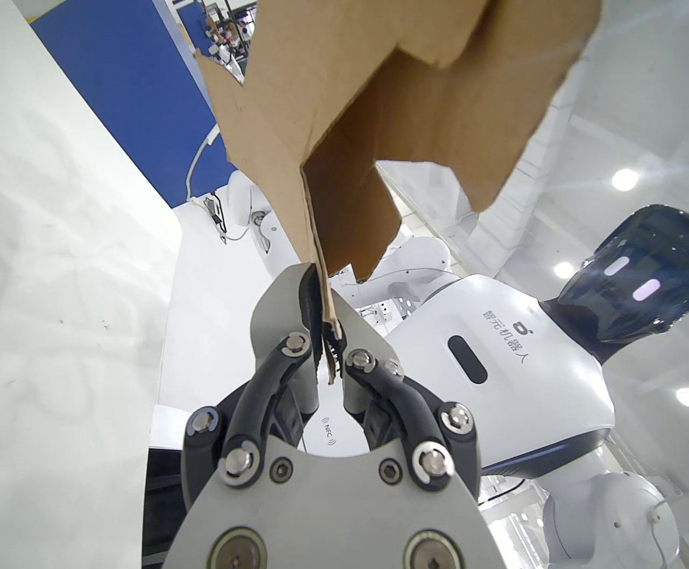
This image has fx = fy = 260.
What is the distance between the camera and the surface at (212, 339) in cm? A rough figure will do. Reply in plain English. From the viewpoint of this photo, the surface at (212, 339) is 193 centimetres away.
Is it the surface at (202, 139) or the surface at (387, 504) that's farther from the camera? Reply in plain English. Looking at the surface at (202, 139) and the surface at (387, 504), the one further back is the surface at (202, 139).
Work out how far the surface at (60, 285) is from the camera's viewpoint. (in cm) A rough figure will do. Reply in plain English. From the viewpoint of this photo, the surface at (60, 285) is 27 centimetres away.
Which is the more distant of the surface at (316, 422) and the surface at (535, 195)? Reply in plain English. Of the surface at (316, 422) and the surface at (535, 195), the camera is farther from the surface at (535, 195).
